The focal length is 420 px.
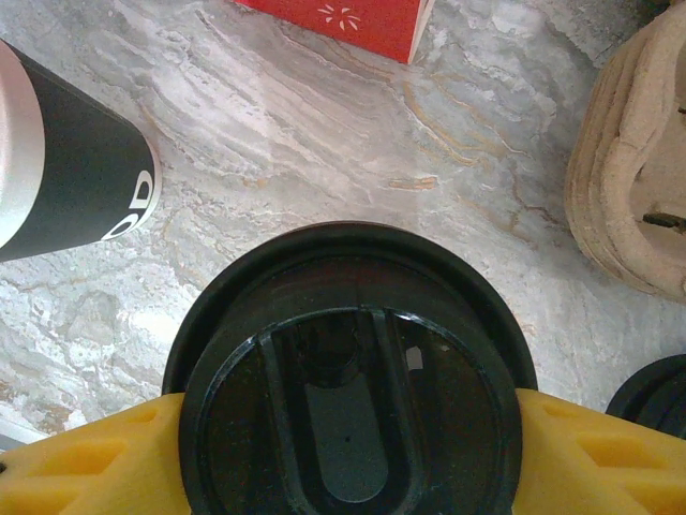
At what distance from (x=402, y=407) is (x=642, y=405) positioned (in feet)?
0.579

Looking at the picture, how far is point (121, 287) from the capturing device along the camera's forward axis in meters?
0.222

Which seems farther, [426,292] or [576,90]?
[576,90]

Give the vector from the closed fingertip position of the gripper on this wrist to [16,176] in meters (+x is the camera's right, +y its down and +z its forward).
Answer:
(-0.091, -0.058, 0.020)

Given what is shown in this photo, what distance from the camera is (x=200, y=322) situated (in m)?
0.096

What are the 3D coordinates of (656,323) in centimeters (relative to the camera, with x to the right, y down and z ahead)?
(15.6, 3.3, 20.7)

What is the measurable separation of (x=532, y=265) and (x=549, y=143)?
0.199 feet

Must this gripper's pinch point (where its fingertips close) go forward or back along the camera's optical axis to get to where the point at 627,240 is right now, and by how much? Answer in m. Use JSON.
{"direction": "forward", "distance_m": 0.044}

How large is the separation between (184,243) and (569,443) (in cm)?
19.6

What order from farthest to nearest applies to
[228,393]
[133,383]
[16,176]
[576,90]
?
1. [133,383]
2. [576,90]
3. [16,176]
4. [228,393]

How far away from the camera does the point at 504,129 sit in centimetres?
20.5

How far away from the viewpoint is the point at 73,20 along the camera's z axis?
214 millimetres

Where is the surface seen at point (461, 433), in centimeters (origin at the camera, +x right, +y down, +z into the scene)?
(2.3, 3.4, 8.2)

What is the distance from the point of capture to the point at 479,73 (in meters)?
0.204

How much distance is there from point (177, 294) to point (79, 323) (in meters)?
0.058

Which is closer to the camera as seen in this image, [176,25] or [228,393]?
[228,393]

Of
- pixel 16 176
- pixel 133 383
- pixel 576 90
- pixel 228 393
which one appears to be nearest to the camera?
pixel 228 393

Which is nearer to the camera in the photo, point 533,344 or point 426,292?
point 426,292

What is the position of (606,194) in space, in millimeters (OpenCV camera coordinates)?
(86, -21, 137)

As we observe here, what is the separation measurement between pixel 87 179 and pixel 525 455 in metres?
0.158

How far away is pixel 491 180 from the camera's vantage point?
0.207m

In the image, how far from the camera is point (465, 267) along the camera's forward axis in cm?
9.4

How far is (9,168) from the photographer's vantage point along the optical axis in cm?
11.0

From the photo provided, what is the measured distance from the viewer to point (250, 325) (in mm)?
78

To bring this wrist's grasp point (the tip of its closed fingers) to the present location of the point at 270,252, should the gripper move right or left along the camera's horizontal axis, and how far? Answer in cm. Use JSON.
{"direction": "left", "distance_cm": 1.8}

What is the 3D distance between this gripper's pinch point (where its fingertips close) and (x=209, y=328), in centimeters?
3.8

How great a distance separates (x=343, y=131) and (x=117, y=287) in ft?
0.475
